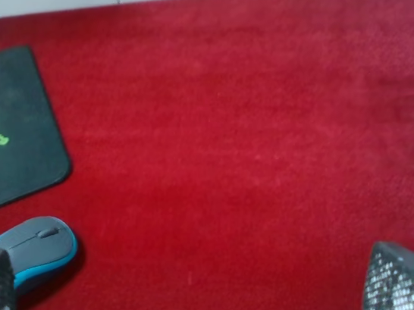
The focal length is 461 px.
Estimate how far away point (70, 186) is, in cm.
47.7
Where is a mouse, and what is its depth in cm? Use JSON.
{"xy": [35, 248], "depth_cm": 40.0}
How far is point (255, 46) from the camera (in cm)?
58.2
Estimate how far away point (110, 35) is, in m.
0.63
